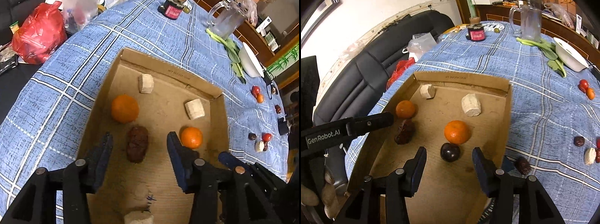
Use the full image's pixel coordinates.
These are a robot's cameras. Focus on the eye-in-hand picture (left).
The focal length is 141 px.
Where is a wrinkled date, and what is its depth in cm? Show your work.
Position in the image: (137, 146)
Edge pixels: (126, 143), (148, 145)
Apparent size = √((148 - 126)² + (145 - 143)²) = 22 px
True size ≈ 2.6 cm
Depth = focal length × true size / apparent size = 141 × 2.6 / 22 = 16.7 cm
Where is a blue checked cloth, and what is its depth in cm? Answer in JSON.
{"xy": [53, 90], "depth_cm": 16.4}
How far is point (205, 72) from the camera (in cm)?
30.3
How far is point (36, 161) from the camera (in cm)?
12.0
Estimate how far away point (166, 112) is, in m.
0.215
